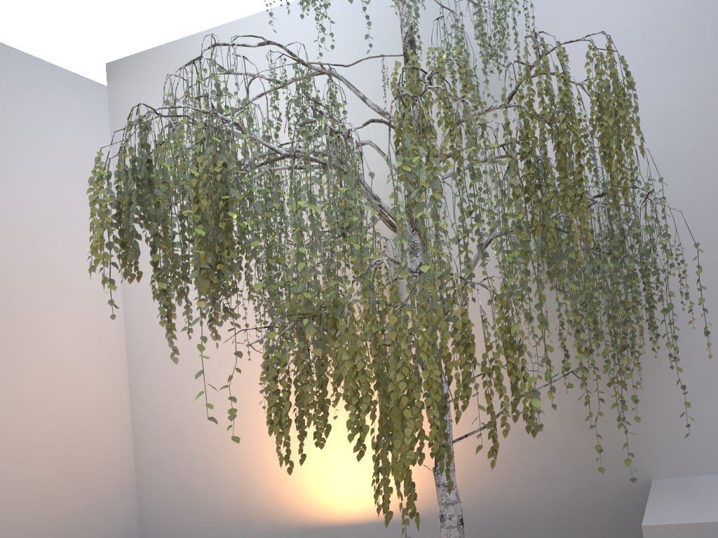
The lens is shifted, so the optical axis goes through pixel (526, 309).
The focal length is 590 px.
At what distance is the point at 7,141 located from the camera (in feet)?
10.7

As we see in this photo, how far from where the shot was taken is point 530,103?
1.87m

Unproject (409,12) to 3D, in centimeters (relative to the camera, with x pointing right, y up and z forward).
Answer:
(-49, 120, 239)

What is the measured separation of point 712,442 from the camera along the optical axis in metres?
2.81

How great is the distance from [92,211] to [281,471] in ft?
6.97

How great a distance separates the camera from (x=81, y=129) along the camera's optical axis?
3.69 meters

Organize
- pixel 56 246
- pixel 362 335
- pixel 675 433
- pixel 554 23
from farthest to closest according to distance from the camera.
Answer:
pixel 56 246 → pixel 554 23 → pixel 675 433 → pixel 362 335

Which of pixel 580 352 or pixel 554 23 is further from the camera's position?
pixel 554 23

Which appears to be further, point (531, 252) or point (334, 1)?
point (334, 1)

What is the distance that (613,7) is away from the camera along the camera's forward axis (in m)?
3.01

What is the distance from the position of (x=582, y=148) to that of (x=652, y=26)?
1.25 metres

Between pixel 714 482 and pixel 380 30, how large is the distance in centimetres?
302

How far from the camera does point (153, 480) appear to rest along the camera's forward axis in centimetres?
370

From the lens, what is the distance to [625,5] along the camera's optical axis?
299 cm

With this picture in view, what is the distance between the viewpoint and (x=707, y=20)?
2.88m

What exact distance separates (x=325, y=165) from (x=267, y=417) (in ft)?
3.47

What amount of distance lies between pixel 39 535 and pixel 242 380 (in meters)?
1.25

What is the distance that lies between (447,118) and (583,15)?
1.52 meters

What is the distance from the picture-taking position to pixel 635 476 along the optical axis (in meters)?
2.90

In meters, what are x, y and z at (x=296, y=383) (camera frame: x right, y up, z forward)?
(-0.75, -0.25, 1.96)

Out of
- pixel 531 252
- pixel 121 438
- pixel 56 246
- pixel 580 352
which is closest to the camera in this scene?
pixel 531 252

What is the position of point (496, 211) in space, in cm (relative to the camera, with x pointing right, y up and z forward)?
(-16, 52, 314)
